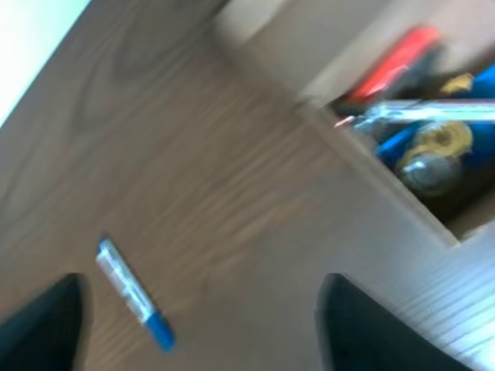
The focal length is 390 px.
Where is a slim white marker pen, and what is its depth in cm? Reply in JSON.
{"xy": [134, 294], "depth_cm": 43.2}
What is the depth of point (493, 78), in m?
0.291
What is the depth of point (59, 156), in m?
0.498
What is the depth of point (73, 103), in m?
0.491
